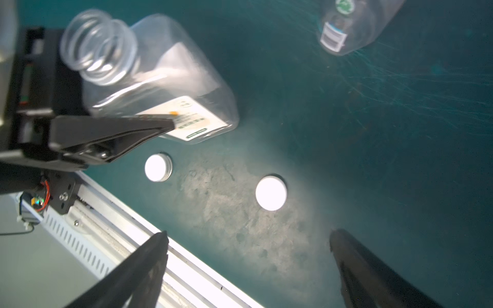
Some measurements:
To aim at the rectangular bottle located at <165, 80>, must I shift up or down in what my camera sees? up
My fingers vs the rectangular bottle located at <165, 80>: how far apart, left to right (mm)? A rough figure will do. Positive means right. -58
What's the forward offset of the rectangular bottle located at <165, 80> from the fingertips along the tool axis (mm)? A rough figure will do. 65
